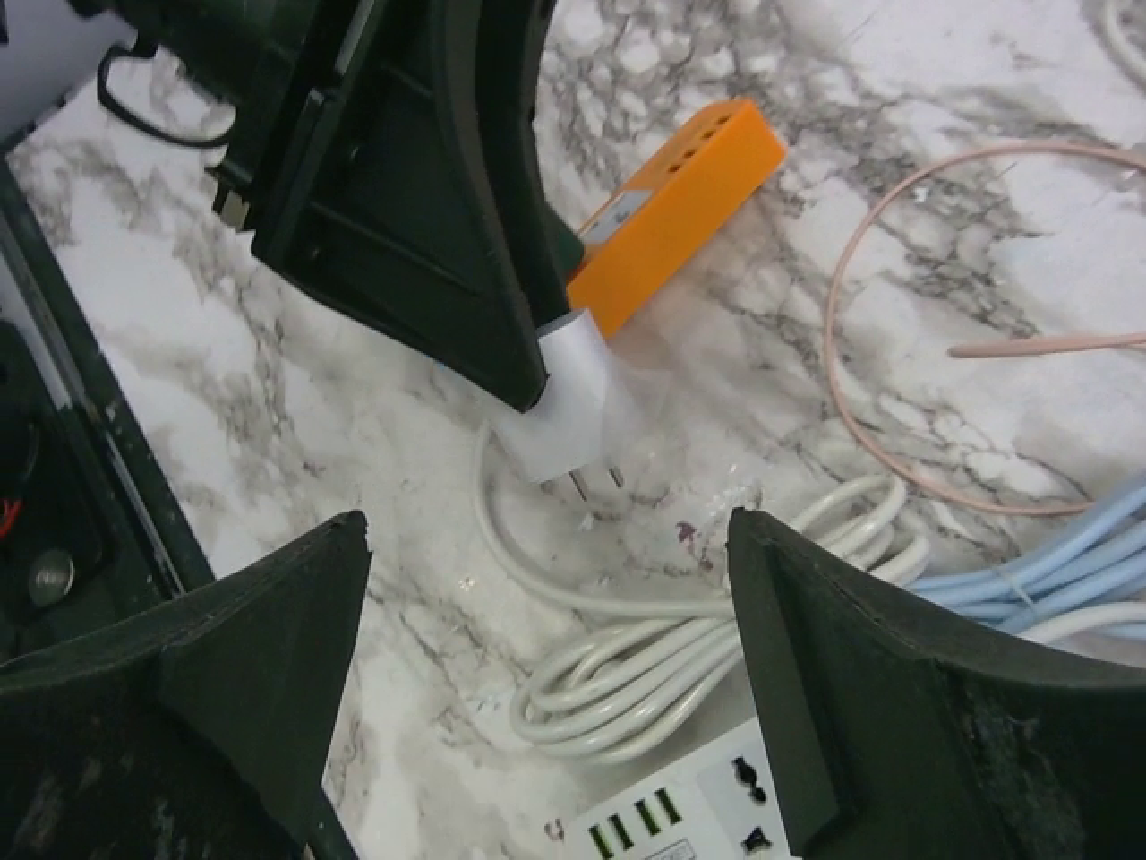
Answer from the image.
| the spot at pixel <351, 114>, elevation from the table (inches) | 7.7 |
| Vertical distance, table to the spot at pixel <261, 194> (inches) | 7.3 |
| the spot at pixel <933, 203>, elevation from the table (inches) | 0.0 |
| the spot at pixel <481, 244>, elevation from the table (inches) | 6.6 |
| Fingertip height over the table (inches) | 7.0 |
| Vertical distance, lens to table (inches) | 12.7 |
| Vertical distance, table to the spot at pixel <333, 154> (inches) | 7.5 |
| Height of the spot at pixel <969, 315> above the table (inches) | 0.0 |
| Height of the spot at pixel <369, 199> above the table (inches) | 6.9 |
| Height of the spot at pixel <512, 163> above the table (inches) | 5.8 |
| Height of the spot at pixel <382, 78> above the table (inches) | 7.7 |
